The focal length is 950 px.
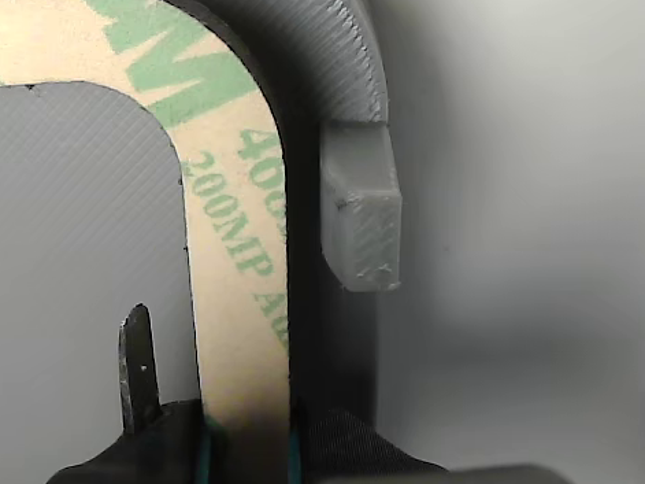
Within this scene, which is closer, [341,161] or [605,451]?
[341,161]

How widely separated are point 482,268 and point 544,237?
0.047ft

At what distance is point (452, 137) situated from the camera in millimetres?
178

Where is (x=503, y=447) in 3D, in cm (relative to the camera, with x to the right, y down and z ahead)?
(4.3, 4.9, 21.6)

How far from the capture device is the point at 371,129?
0.389 ft

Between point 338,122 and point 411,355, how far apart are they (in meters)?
0.093

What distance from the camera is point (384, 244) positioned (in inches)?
4.15

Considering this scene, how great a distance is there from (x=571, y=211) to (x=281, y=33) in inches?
3.63

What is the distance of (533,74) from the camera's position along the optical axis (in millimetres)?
171

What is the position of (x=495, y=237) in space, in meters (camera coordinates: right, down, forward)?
(0.035, -0.001, 0.188)

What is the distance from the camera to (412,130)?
17.7 centimetres

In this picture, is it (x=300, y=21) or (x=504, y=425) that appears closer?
(x=300, y=21)

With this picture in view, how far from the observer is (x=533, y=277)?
19.3 cm

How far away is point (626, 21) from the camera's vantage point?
166 mm

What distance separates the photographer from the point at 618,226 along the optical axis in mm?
187

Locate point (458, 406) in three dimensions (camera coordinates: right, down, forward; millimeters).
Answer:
(31, 37, 210)

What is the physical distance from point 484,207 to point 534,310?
28mm

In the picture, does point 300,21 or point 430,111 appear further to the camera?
point 430,111

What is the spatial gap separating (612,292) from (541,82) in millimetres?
52

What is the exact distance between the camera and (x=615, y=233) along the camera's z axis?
7.41 inches

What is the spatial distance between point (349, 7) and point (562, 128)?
7.7 cm
